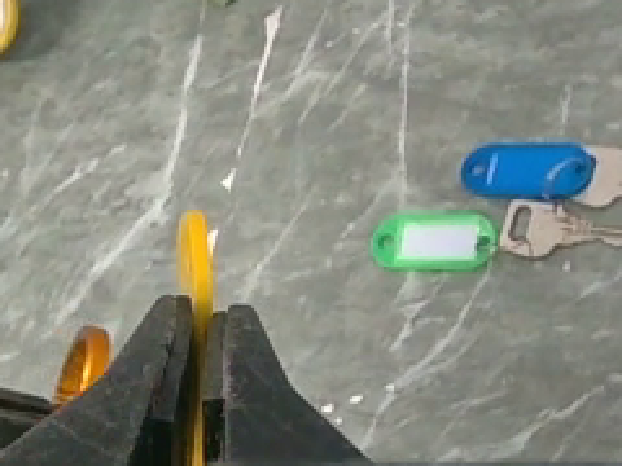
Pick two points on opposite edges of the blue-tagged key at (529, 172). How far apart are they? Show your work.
Real size: about 4.9 cm
Opposite edges: (462, 172), (594, 172)
Size in pixels = 594 - 462 = 132 px
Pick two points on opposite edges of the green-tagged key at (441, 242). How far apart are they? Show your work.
Real size: about 4.6 cm
Opposite edges: (374, 242), (496, 242)
Size in pixels = 496 - 374 = 122 px
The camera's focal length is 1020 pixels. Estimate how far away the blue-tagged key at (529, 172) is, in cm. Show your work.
Distance from the camera = focal length * real size / size in pixels = 1020 * 4.9 / 132 = 37.9 cm
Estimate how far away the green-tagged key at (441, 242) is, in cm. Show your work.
Distance from the camera = focal length * real size / size in pixels = 1020 * 4.6 / 122 = 38.5 cm
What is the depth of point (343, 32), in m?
0.453
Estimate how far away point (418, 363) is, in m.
0.361
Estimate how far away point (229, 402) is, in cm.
10.2
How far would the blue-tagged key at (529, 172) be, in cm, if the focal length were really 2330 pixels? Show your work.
Distance from the camera = focal length * real size / size in pixels = 2330 * 4.9 / 132 = 86.5 cm
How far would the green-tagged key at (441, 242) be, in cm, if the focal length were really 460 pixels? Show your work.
Distance from the camera = focal length * real size / size in pixels = 460 * 4.6 / 122 = 17.3 cm
